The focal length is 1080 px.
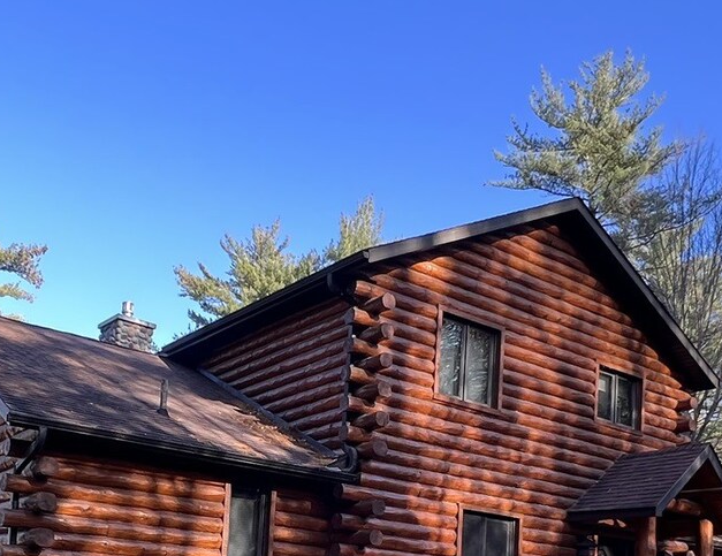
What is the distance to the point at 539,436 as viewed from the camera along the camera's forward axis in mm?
18711

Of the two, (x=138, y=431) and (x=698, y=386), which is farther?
(x=698, y=386)

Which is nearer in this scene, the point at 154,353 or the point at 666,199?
the point at 154,353

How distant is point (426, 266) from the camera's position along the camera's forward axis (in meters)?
17.4

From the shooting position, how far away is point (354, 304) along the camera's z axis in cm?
1647

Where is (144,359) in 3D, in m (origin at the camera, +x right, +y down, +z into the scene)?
(-4.00, 1.51, 19.83)

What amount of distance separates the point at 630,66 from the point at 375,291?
2532 cm

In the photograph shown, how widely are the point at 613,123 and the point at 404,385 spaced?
76.8 ft

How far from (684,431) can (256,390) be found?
28.3 ft

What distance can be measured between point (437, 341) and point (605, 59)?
2431 cm

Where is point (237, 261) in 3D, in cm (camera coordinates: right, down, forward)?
(-499, -65, 4355)

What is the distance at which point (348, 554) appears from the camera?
1582 cm

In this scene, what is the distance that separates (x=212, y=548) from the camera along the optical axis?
1478 centimetres

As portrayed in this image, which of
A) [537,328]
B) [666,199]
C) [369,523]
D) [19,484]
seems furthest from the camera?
[666,199]

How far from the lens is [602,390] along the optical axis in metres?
20.5

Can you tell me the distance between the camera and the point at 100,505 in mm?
13626

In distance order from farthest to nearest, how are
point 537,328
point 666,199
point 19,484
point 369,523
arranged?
point 666,199
point 537,328
point 369,523
point 19,484

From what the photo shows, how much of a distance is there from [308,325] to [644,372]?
7.09 metres

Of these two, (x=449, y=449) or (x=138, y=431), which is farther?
(x=449, y=449)

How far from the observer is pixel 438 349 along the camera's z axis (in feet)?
57.0

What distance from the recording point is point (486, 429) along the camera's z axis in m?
17.9

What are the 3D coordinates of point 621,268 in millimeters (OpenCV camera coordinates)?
(4736, -168, 20132)

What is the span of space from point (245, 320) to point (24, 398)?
6.20 metres
